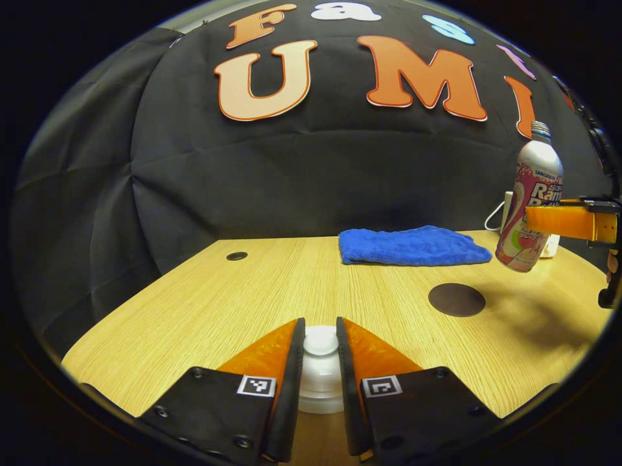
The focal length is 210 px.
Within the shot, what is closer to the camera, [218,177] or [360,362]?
[360,362]

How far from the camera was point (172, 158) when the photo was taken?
0.519 meters

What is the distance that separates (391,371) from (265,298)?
11.06 inches

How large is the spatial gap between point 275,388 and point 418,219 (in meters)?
0.591

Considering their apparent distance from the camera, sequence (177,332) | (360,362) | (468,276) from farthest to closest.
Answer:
(468,276) > (177,332) > (360,362)

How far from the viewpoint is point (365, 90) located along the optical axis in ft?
1.299

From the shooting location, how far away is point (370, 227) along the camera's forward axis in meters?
0.583

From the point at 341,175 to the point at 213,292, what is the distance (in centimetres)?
43.8

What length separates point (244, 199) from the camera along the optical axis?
0.595 m

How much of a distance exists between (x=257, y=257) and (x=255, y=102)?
1.617 feet

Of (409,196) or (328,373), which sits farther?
(409,196)

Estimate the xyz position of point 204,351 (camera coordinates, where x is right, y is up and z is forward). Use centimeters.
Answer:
(-13.0, -16.1, 18.6)

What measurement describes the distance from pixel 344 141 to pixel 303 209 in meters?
0.244

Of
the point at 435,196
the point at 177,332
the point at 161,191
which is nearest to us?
the point at 177,332

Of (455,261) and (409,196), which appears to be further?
(409,196)

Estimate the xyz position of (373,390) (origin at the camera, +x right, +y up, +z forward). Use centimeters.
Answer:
(2.4, -7.0, 5.5)

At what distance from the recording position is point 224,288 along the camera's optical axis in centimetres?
35.8

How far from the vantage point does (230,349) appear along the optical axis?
198mm

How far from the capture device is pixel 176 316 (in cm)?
25.2

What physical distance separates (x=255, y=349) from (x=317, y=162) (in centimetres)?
51.2

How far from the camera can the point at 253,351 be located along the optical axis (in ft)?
0.313

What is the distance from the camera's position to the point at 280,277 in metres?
0.399

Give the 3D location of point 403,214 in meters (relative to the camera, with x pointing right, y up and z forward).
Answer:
(0.260, 0.061, 0.543)
